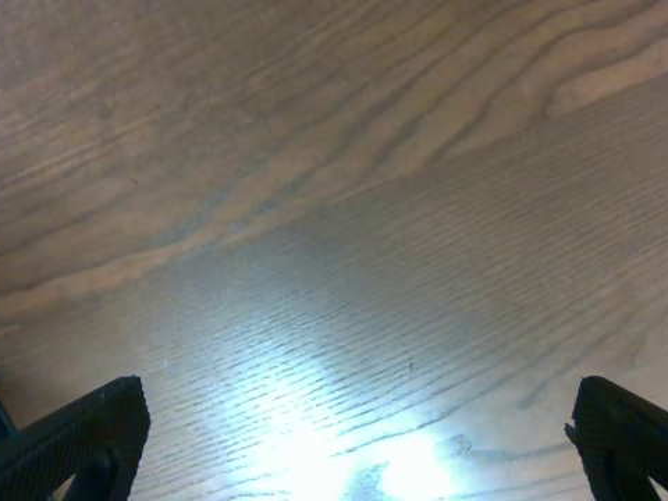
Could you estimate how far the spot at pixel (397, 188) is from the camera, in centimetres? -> 28.0
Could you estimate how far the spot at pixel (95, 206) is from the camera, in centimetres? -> 28.9
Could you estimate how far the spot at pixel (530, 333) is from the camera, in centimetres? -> 29.4
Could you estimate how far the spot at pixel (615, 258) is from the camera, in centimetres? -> 28.4
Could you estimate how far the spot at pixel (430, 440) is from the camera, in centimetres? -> 31.1
